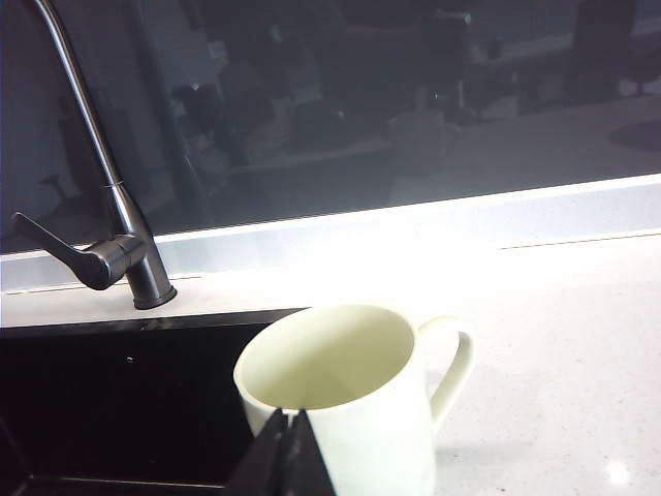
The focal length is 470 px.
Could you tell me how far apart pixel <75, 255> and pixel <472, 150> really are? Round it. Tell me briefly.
Estimated: 42 cm.
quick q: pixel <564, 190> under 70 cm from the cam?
yep
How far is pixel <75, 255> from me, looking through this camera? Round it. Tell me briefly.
Roughly 47 cm.
